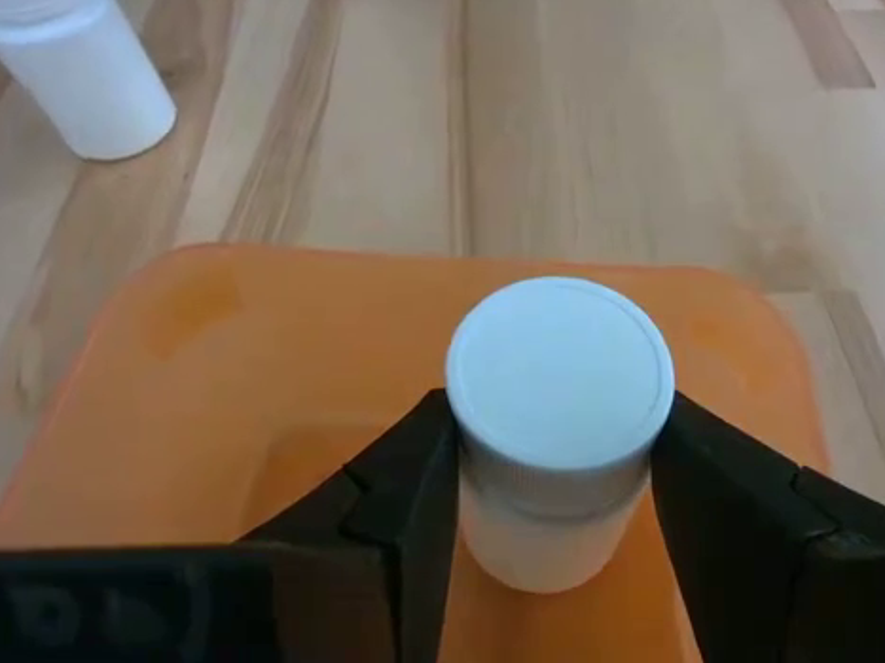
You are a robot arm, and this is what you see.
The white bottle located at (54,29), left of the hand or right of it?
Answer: The side of the gripper that the white bottle located at (54,29) is on is the left.
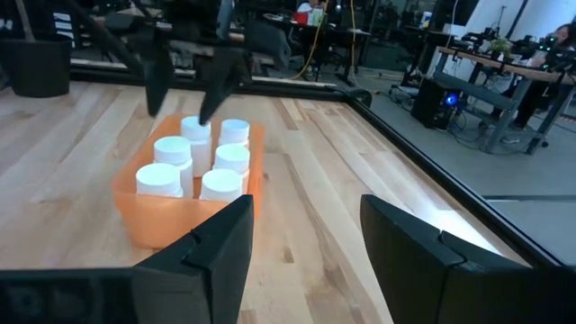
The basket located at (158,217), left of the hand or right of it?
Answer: The side of the gripper that the basket located at (158,217) is on is the left.
